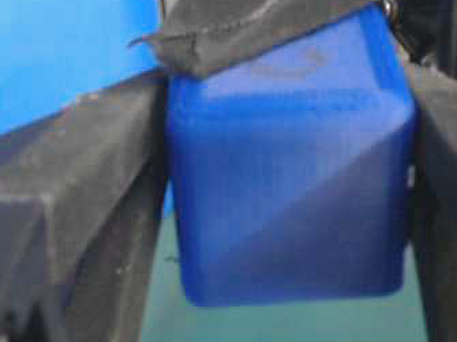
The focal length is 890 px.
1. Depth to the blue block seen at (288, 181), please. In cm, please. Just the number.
12.7
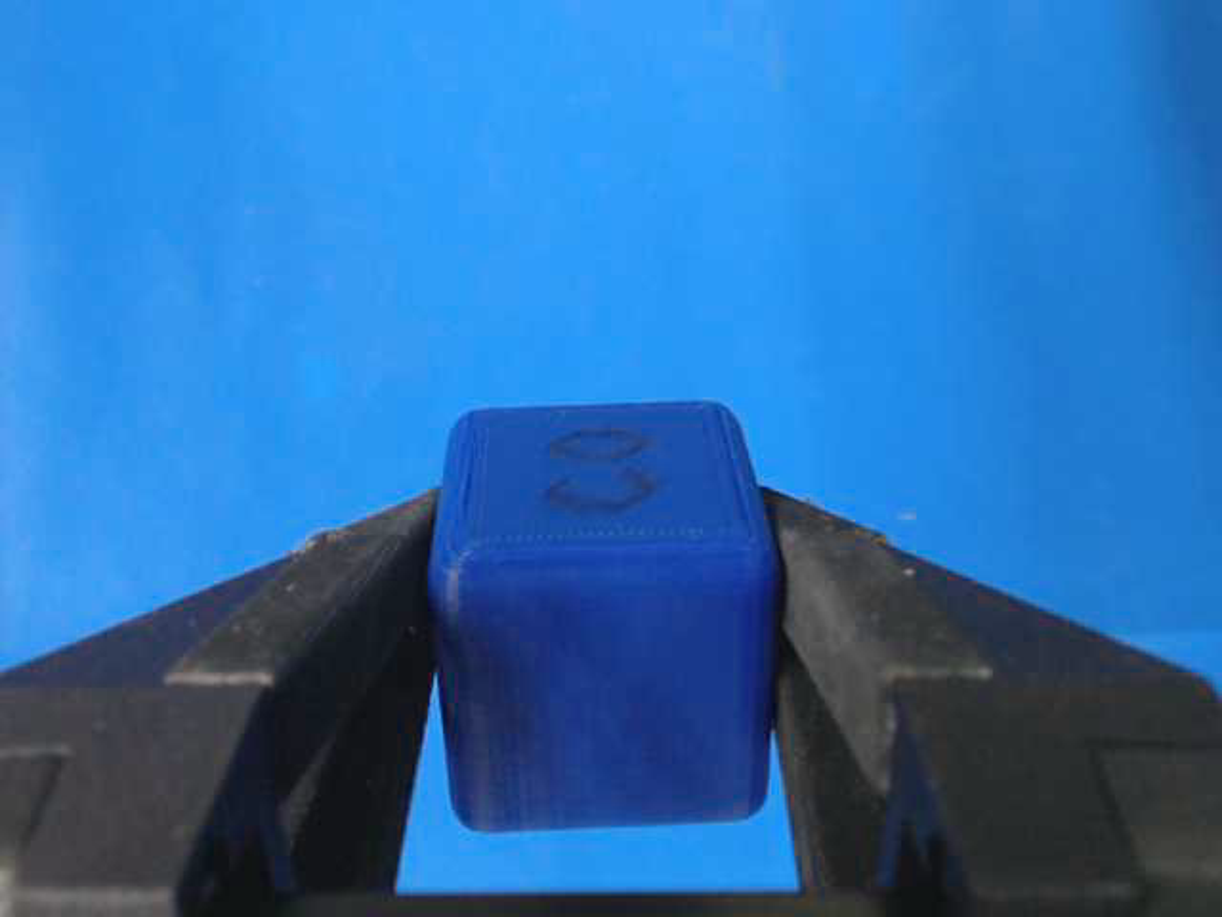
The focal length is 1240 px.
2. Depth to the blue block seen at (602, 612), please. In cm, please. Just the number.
12.2
